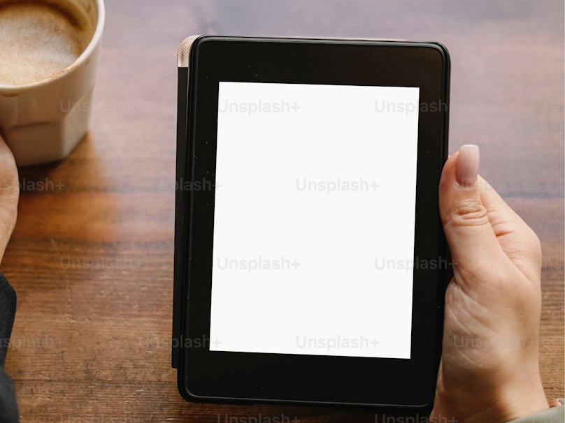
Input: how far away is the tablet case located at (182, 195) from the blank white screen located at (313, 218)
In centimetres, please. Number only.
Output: 6
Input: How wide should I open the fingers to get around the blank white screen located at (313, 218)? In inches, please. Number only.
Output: 4
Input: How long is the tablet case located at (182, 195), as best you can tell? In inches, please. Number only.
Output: 6
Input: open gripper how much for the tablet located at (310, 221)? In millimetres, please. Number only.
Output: 119
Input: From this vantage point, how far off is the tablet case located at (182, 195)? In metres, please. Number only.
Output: 0.51
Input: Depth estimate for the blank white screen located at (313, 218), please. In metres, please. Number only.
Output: 0.50
